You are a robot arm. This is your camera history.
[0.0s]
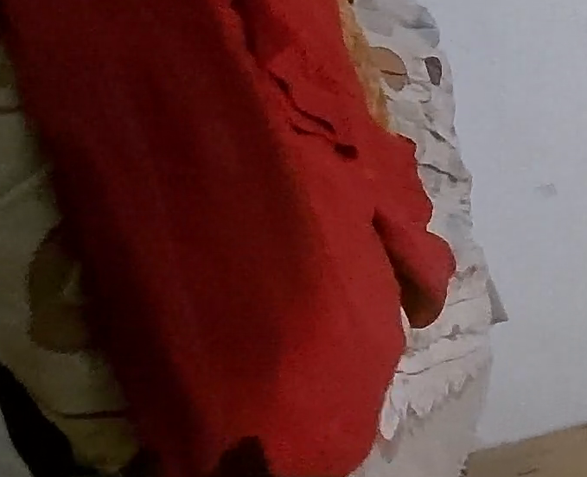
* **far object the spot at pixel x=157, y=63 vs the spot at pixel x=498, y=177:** The spot at pixel x=498, y=177.
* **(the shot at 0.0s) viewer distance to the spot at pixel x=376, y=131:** 57 cm.
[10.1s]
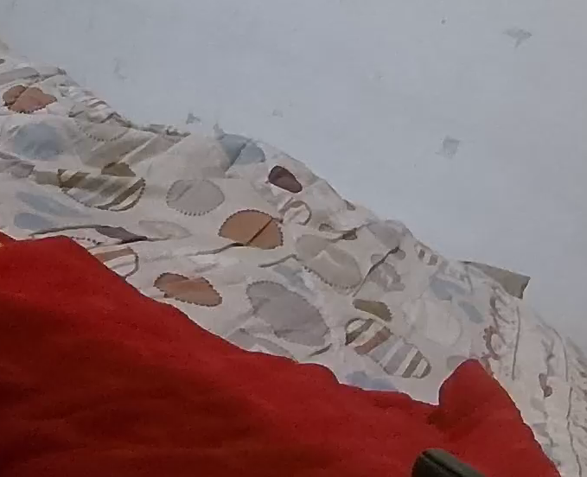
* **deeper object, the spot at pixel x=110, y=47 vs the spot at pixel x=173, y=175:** The spot at pixel x=110, y=47.
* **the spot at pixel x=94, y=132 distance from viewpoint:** 65 cm.
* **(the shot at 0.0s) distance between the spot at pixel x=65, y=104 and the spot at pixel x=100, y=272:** 4 cm.
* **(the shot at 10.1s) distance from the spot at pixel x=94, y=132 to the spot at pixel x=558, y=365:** 54 cm.
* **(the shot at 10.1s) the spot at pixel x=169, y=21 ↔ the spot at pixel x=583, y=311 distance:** 125 cm.
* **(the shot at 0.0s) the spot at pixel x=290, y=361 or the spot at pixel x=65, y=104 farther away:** The spot at pixel x=290, y=361.
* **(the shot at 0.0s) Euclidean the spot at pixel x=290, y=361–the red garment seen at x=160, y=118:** 7 cm.
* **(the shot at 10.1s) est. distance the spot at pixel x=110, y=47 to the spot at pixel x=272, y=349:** 139 cm.
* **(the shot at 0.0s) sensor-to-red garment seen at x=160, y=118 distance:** 16 cm.
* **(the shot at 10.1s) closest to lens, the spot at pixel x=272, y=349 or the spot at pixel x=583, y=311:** The spot at pixel x=272, y=349.
